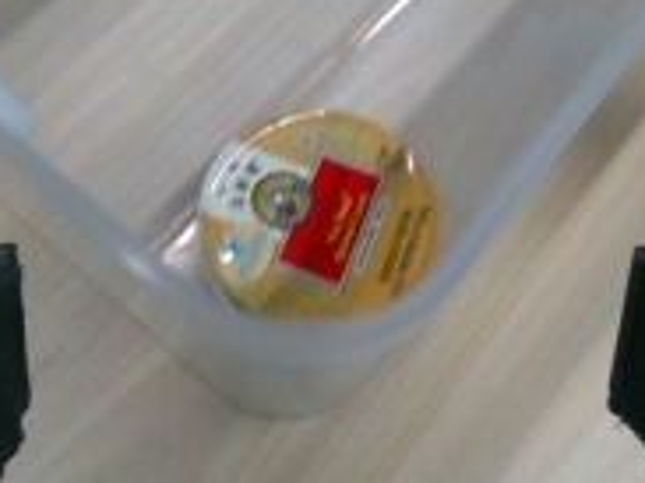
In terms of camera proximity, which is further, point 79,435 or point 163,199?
point 163,199

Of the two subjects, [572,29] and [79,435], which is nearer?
[79,435]

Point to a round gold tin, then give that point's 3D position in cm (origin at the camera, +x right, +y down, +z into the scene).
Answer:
[318,209], at (-0.2, -0.9, 21.8)

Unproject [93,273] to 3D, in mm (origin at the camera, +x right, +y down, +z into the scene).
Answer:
(-72, 10, 234)

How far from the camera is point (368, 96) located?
0.267m

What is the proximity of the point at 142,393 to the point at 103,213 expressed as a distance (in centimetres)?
5.9

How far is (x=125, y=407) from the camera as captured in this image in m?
0.219

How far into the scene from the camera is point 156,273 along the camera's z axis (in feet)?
0.774

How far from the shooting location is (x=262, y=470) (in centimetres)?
21.7

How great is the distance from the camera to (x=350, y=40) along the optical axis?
0.276 m

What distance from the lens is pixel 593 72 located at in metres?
0.279

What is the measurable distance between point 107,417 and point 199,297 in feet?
0.147

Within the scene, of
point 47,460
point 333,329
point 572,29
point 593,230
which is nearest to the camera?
point 47,460

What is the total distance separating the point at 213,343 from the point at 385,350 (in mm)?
52

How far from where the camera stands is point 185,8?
27.6cm

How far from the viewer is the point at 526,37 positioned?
283 mm

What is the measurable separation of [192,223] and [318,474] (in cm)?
8.6

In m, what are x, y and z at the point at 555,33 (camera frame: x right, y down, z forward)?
(0.083, -0.075, 0.285)
